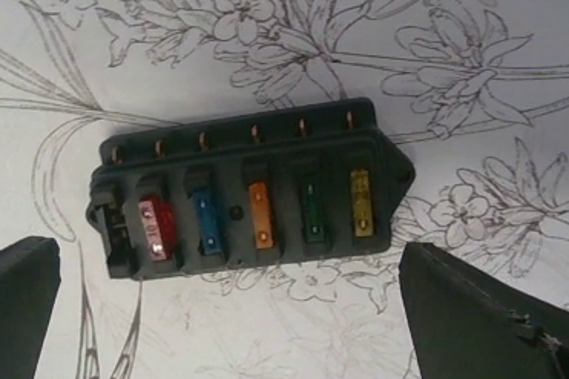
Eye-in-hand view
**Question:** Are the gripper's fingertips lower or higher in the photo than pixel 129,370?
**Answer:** Higher

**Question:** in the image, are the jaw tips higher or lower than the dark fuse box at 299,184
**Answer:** Lower

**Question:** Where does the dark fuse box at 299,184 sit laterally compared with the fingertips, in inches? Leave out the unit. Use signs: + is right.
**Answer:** 0.9

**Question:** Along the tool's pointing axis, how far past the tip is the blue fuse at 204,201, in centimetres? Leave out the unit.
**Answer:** 2.9

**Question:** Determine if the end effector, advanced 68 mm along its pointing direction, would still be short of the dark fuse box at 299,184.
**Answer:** Nope

